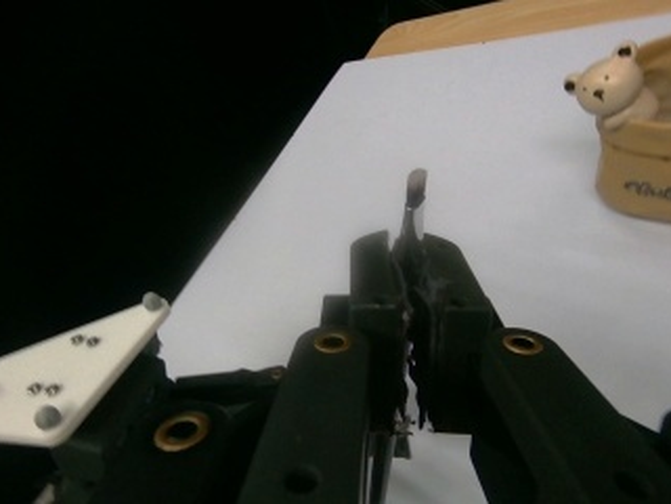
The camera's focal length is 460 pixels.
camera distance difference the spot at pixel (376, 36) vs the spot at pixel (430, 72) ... 1.067 metres
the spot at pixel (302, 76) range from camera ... 1.322 metres
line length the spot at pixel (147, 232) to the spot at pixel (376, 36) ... 1.033 metres
